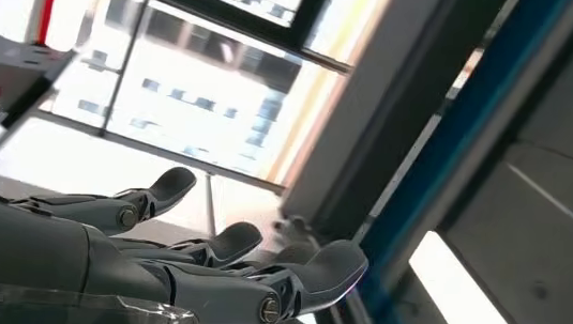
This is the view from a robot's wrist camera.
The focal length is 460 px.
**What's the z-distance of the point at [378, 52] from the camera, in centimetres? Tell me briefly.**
Estimated at 345 centimeters.

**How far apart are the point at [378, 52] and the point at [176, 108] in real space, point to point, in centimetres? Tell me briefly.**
I get 171 centimeters.

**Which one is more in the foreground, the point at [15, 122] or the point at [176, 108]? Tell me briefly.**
The nearer one is the point at [15, 122].

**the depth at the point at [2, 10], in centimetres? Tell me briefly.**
308 centimeters or so.

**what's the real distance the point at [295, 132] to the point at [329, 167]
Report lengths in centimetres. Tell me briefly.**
approx 54 centimeters

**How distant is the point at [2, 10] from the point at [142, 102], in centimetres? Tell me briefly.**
125 centimeters or so.

